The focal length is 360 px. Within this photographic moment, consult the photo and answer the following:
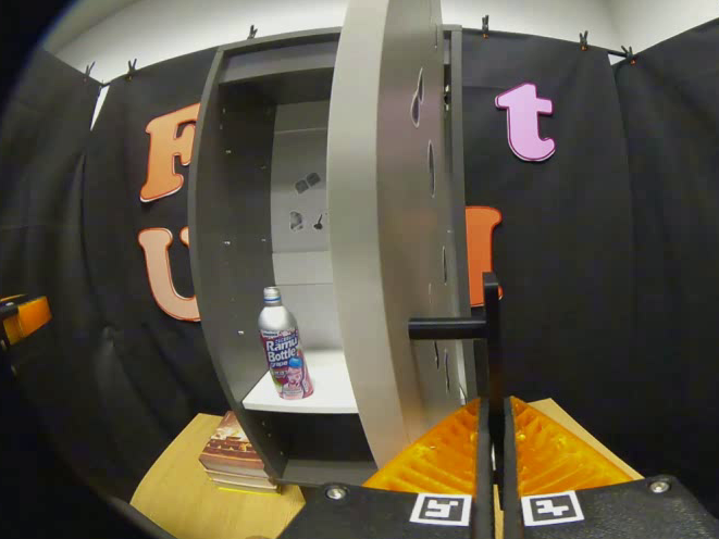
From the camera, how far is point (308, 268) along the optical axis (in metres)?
0.261

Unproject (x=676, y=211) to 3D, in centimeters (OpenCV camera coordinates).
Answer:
(29.9, -6.2, 22.6)

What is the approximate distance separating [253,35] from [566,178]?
0.394 m

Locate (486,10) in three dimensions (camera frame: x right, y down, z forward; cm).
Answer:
(14.6, -44.9, 36.6)

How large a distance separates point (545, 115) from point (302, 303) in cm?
30.7

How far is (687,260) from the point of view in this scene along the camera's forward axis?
8.58 inches

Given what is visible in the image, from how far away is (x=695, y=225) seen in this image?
0.670 feet

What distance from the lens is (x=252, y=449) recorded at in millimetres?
228

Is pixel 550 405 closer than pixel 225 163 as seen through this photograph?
No

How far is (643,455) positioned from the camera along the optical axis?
270 mm

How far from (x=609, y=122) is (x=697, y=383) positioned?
0.343 meters

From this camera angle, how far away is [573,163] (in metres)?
0.285

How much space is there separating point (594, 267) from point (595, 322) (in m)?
0.069

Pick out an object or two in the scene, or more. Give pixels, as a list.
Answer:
- cabinet door [381,168]
- handle [472,326]

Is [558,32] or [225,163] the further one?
[558,32]

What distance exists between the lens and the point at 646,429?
0.271 m

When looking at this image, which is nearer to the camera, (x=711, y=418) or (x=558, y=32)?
(x=711, y=418)

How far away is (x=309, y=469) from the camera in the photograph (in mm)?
197
